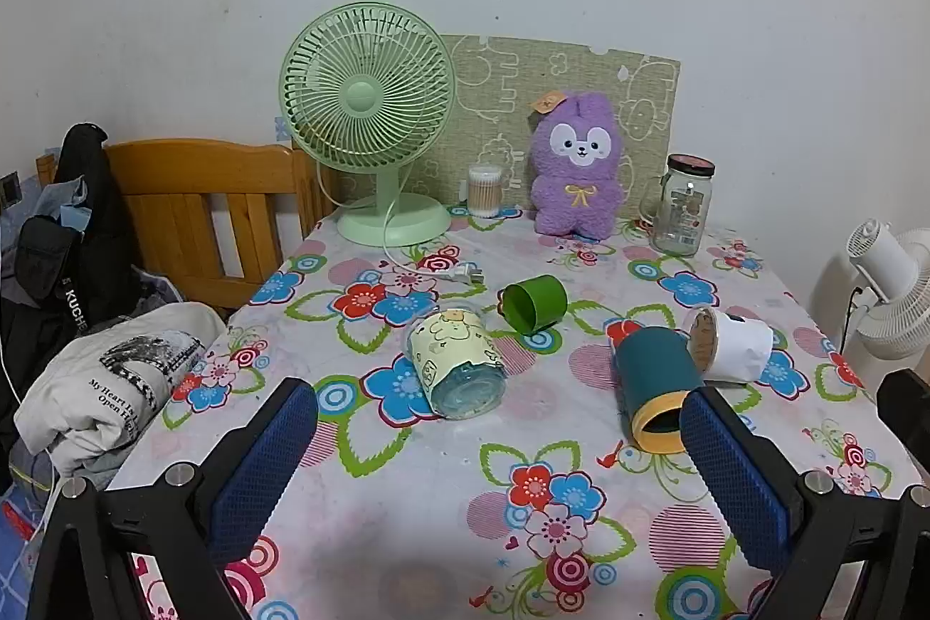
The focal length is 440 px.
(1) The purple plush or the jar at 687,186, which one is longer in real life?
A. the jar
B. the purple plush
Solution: B
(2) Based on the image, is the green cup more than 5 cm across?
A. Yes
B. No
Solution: A
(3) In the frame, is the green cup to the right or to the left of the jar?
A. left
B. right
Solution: A
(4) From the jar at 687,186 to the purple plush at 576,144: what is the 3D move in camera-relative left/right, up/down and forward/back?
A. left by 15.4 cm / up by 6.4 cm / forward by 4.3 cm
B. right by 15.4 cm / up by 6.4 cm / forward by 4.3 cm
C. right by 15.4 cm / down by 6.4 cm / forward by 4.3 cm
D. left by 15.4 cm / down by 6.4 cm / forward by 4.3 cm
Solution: A
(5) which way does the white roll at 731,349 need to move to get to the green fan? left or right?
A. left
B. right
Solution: A
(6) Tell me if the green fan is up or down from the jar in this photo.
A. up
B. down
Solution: A
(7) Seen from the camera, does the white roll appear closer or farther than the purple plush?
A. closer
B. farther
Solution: A
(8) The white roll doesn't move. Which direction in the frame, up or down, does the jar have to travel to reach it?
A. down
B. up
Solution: A
